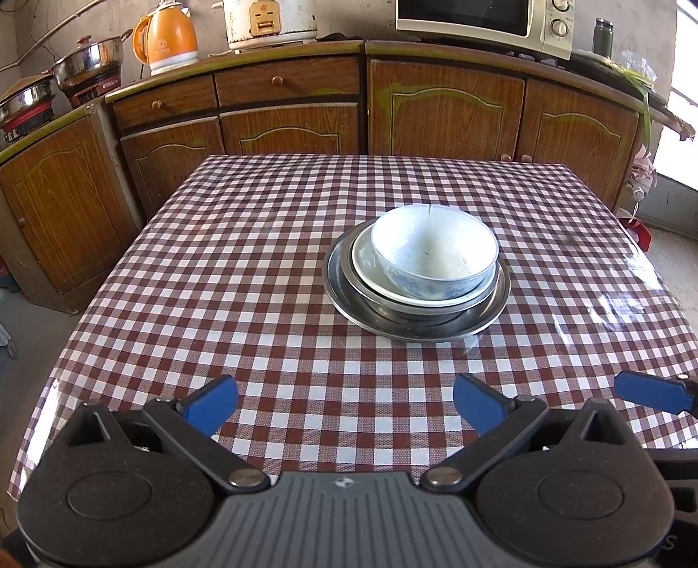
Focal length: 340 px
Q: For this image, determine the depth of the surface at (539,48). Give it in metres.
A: 0.574
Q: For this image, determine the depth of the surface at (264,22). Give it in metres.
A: 0.651
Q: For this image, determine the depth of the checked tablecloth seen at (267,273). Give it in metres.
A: 0.410
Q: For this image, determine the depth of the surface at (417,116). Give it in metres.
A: 0.702
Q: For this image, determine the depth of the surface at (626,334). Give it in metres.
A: 0.310
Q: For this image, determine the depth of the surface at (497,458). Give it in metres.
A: 0.062
